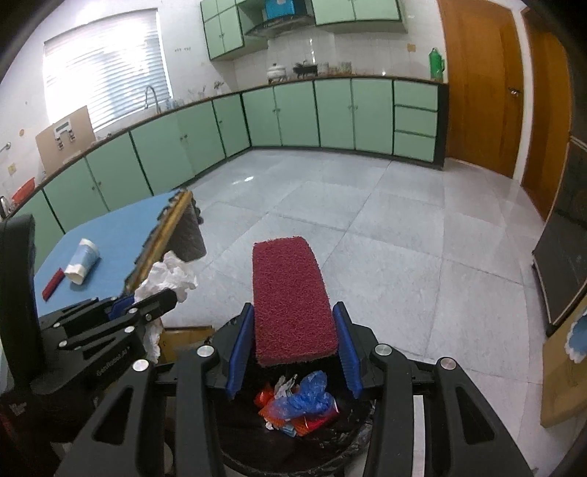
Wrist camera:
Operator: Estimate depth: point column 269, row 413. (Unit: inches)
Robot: approximately 16.9 inches
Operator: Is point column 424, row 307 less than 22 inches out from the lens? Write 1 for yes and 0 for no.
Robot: 0
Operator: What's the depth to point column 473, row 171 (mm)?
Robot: approximately 1551 millimeters
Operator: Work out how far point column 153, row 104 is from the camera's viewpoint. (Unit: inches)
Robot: approximately 66.3 inches
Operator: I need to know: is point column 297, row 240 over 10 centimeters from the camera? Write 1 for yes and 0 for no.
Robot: 1
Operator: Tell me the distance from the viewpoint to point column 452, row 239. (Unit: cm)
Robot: approximately 93.7 centimeters
